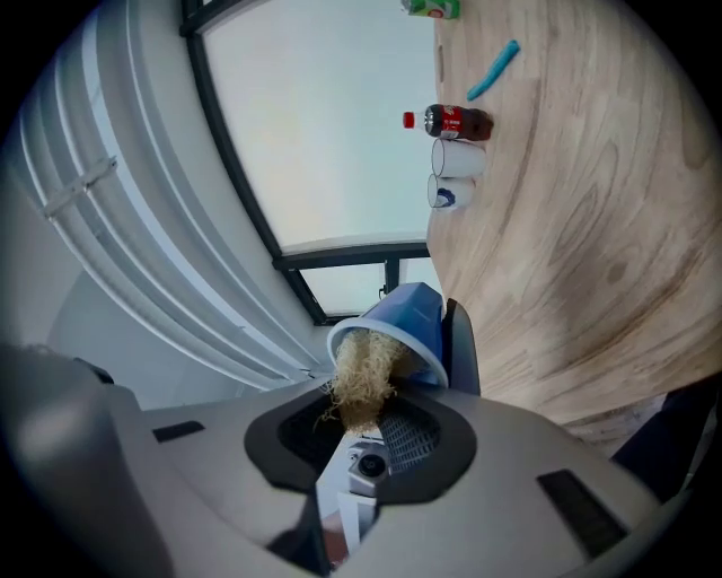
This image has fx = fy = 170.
Query: Tell me if point 364,220 is nearer to the camera than 64 cm.
Result: Nope
Query: Estimate how far point 251,297 lies from point 364,220 in the physical scene.
Result: Roughly 98.8 cm
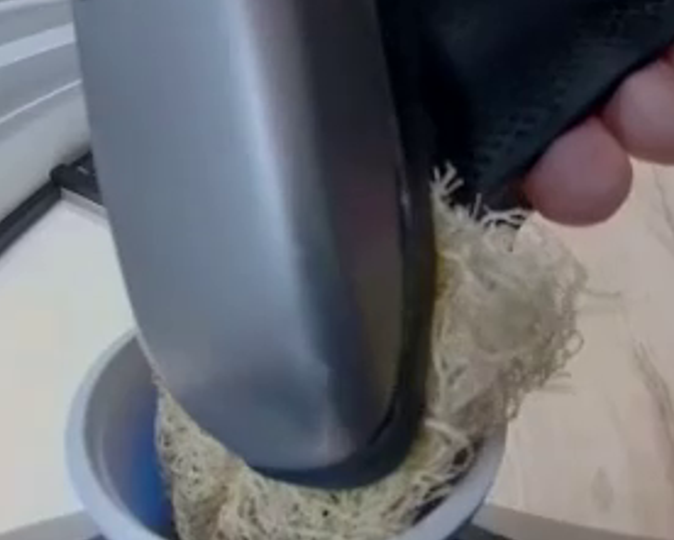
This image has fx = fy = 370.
Query: Tell me if point 145,409 is nearer to the camera than 5 cm.
Result: Nope
Query: Estimate how far point 623,321 lies from point 32,511 in the physical scene.
Result: Roughly 108.6 cm
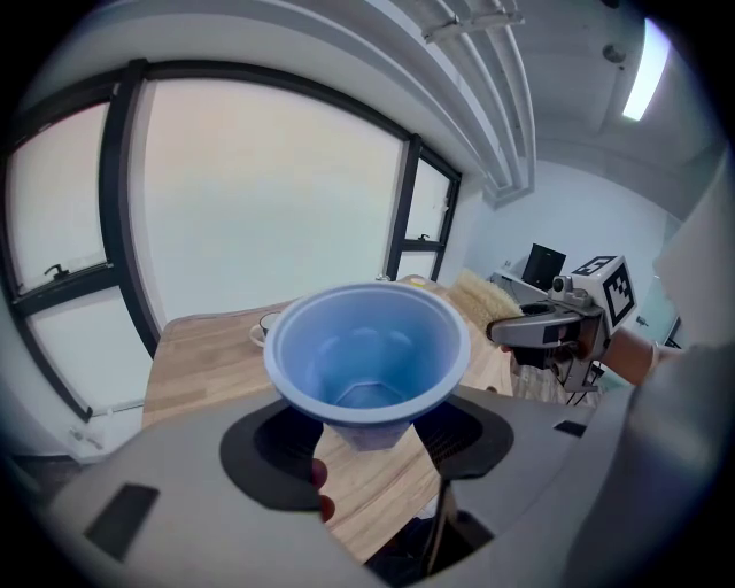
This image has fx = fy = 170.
Query: Tell me if the cup near 368,357 is nearer to the camera than 7.2 cm.
Result: Nope
Query: Estimate how far point 410,431 lies from point 253,355 in the physical scene.
Result: Roughly 39.8 cm
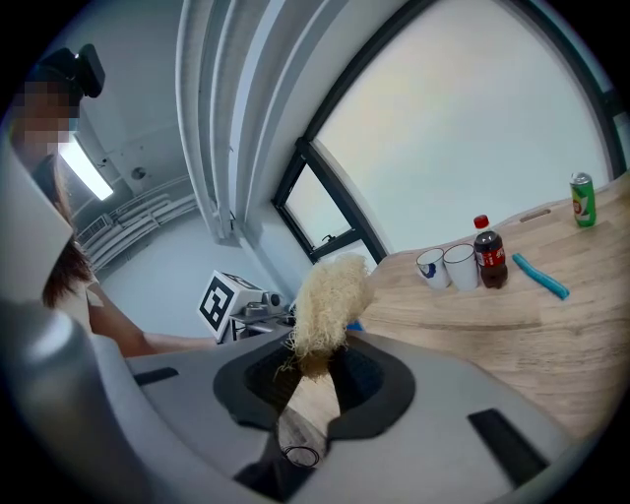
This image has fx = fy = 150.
Query: Tell me if point 221,194 is nearer to the camera than 80 cm.
Result: Nope
Query: Estimate how far point 356,313 lies from the scrubber near 326,294 in the physical scene.
Result: Roughly 2.5 cm
